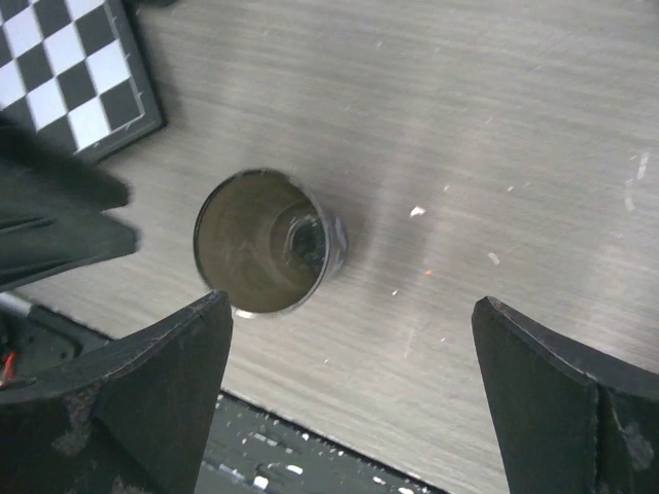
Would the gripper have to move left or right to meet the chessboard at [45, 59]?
left
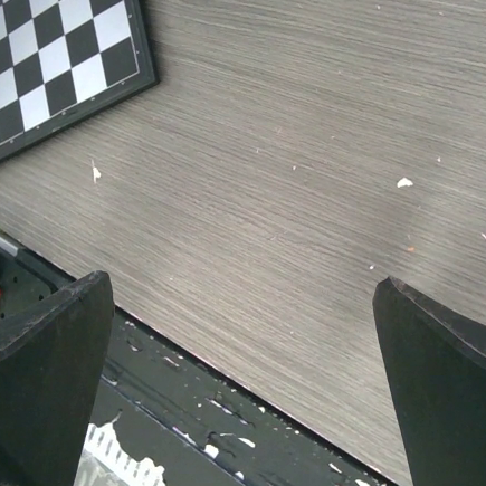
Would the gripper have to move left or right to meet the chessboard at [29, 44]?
left
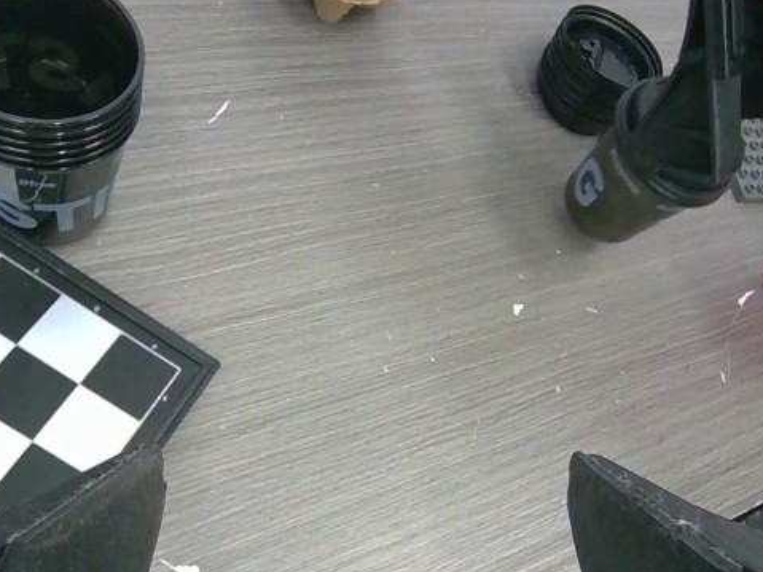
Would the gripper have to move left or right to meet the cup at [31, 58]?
left
